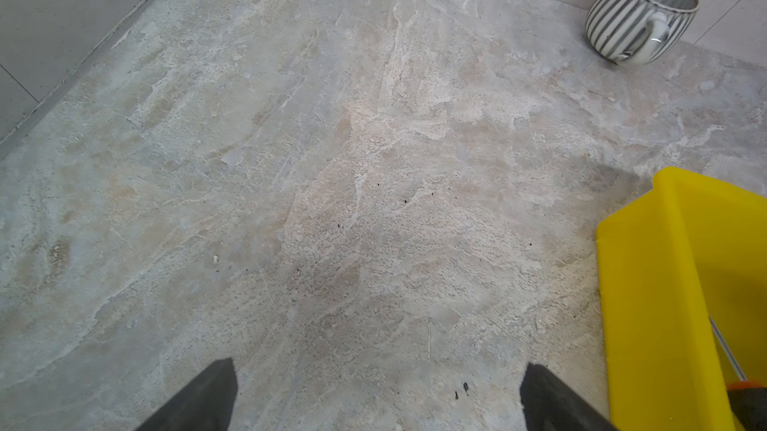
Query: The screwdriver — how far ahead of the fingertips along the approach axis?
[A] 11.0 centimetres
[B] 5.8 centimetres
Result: [B]
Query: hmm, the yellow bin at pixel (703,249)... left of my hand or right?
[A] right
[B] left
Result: [A]
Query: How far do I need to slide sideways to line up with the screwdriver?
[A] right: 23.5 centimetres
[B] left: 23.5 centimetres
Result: [A]
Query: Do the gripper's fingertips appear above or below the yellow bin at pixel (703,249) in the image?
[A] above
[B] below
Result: [B]
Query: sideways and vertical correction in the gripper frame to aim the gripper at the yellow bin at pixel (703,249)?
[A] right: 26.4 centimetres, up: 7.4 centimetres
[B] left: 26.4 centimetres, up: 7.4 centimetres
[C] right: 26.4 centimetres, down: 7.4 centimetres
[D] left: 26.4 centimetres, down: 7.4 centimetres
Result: [C]
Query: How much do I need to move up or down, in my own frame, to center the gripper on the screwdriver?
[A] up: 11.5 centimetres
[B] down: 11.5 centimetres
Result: [B]
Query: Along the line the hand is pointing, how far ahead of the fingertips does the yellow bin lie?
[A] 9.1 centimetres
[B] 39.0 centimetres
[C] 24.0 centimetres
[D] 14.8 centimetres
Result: [D]
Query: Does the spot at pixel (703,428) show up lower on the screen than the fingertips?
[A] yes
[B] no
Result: [A]
